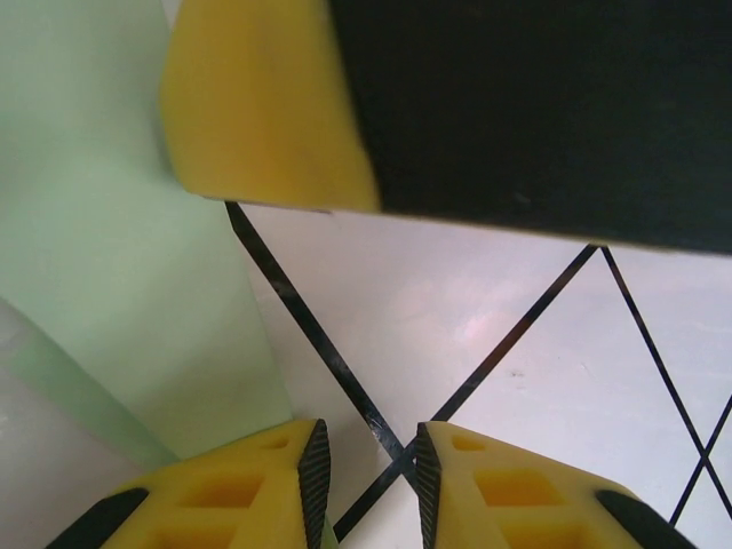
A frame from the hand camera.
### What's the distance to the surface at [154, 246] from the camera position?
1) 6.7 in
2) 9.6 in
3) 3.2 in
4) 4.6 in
3

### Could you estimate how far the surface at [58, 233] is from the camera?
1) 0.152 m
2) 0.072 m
2

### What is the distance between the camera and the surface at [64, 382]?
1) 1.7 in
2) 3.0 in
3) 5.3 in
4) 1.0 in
2

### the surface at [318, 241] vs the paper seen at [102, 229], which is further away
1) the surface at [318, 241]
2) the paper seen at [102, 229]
1

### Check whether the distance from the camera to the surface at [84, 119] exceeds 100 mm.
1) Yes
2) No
2

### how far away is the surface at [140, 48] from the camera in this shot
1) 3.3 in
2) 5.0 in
1

